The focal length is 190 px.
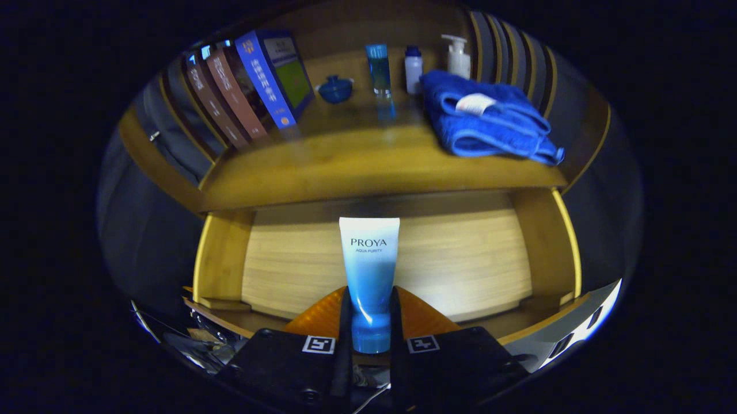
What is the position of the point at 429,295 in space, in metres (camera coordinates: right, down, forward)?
(0.073, 0.121, 0.217)

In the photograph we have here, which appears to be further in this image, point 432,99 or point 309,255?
point 309,255

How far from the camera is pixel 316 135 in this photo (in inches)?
9.66

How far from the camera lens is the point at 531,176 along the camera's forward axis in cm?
15.9

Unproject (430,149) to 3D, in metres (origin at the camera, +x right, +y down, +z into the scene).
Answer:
(0.067, -0.085, 0.198)

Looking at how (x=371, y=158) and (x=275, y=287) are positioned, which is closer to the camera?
(x=371, y=158)

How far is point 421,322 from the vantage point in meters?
0.082

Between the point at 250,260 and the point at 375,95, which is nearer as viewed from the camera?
the point at 250,260

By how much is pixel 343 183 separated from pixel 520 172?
20.4 centimetres

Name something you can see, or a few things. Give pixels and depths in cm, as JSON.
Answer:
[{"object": "open drawer", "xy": [457, 261], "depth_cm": 23.3}, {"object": "counter", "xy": [368, 161], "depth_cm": 19.9}]

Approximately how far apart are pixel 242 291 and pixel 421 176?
13.71 inches

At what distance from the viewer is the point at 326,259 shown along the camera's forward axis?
0.260 metres

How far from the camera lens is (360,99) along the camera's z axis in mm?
303

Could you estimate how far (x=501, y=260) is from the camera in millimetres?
221

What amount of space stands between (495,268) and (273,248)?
348mm

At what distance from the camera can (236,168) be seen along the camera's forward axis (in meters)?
0.235

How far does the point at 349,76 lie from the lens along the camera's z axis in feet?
0.986

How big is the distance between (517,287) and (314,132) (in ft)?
1.332
